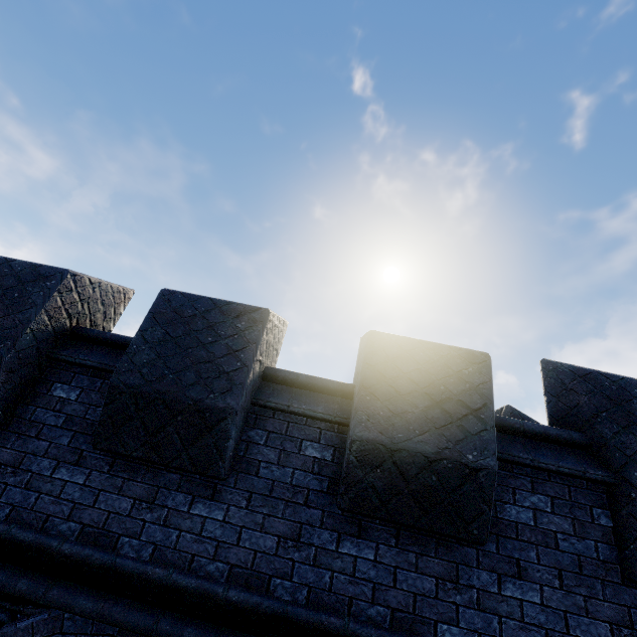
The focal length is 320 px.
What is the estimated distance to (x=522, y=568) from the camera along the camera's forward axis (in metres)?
2.98

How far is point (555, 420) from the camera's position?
3888mm

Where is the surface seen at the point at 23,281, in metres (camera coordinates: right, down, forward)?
(-3.51, -0.43, 3.84)

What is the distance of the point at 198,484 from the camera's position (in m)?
3.28

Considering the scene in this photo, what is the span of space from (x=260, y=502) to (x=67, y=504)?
189 cm

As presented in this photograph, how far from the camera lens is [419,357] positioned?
3459 millimetres

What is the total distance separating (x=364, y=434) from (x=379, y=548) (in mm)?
1084

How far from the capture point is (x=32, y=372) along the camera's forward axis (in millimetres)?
3732

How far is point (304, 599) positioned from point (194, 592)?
38.1 inches

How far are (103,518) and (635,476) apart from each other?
5268mm

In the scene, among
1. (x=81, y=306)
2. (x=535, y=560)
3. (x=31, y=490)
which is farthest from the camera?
(x=81, y=306)

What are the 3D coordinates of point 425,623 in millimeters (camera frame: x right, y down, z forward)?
(923, 2648, 2785)

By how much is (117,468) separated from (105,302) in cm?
240

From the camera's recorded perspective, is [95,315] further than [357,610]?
Yes

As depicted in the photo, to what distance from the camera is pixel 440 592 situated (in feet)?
9.48

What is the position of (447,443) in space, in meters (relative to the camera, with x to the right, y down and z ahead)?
(1.21, 1.18, 3.03)

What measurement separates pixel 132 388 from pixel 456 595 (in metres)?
3.59

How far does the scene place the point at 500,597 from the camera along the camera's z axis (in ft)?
9.44

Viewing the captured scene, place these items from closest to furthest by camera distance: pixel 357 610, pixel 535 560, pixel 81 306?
pixel 357 610, pixel 535 560, pixel 81 306

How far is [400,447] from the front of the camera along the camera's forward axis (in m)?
3.02

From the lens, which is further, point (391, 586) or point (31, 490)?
point (31, 490)

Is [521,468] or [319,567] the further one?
[521,468]

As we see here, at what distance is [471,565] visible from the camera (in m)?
2.99
